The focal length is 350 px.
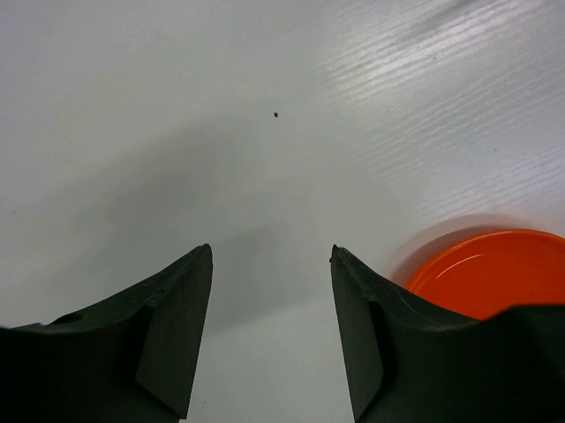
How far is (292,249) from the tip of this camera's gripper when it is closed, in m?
0.09

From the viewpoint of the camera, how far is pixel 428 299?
0.796ft

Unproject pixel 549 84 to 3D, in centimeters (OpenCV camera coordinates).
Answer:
(15.7, -7.6, 20.4)

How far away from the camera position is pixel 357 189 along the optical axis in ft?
0.75

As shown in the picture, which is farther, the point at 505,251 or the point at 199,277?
the point at 505,251

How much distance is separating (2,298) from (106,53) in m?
0.20

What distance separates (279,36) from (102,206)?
0.533ft

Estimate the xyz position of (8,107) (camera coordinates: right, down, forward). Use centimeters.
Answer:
(-17.9, -6.8, 22.1)

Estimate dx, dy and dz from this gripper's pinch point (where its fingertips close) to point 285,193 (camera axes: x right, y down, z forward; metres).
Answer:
(0.007, -0.031, 0.081)

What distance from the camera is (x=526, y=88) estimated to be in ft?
0.67

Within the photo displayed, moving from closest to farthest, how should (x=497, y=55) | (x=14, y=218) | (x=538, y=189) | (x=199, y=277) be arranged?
(x=199, y=277), (x=497, y=55), (x=538, y=189), (x=14, y=218)

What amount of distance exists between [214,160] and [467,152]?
16.2 centimetres

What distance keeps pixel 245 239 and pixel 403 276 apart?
4.50 inches

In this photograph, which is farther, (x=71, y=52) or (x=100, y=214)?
(x=100, y=214)

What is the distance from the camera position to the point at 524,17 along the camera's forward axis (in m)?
0.20

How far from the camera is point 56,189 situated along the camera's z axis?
0.774 feet

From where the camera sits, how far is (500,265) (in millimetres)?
233

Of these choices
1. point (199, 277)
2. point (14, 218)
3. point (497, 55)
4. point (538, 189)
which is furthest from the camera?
point (14, 218)

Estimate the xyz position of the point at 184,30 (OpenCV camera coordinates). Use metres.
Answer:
(-0.061, -0.108, 0.204)

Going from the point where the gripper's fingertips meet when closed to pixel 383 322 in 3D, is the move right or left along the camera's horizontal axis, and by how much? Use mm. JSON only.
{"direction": "right", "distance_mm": 27}

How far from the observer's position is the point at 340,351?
0.866 ft

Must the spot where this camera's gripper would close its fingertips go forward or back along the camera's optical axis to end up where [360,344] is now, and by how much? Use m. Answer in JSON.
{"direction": "back", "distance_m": 0.057}

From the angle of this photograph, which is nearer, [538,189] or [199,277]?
[199,277]

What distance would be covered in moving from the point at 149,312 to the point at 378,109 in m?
0.18

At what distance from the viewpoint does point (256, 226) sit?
238 mm

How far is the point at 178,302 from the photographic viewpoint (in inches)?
4.08

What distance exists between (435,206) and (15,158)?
28.4cm
